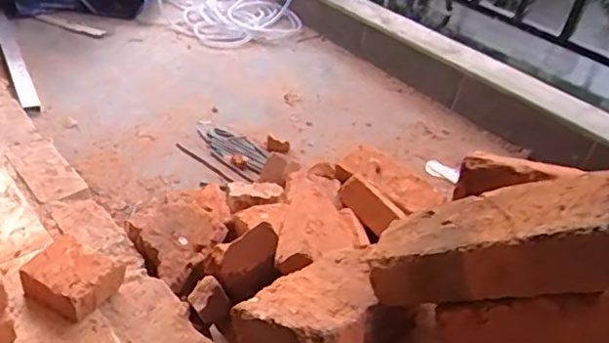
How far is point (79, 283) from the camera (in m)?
0.781
